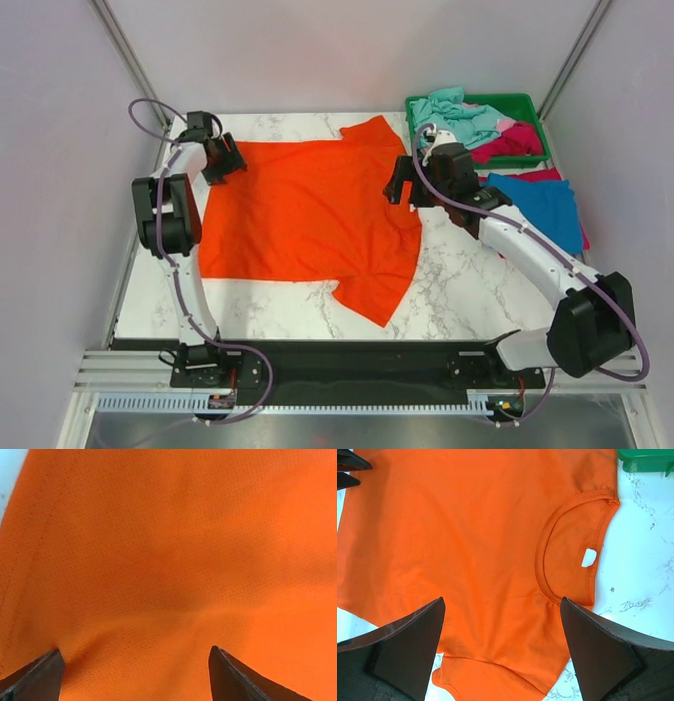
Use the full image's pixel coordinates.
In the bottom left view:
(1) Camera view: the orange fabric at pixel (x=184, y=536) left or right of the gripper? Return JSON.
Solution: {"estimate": "right"}
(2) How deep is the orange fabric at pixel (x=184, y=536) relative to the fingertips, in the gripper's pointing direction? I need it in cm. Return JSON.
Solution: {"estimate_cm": 3.9}
